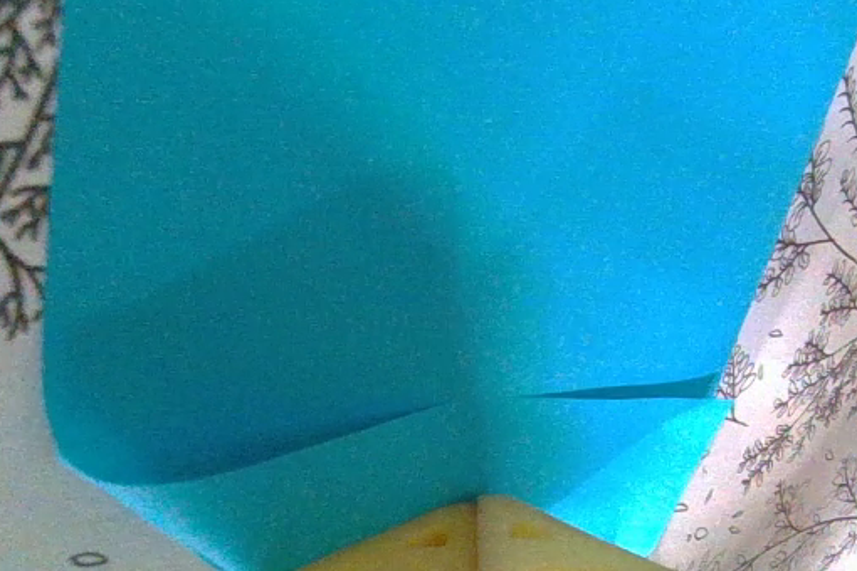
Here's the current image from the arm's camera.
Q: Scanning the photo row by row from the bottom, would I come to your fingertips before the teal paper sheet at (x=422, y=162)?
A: Yes.
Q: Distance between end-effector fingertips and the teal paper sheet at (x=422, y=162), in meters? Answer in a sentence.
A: The gap from the gripper tips to the teal paper sheet at (x=422, y=162) is around 0.054 meters.
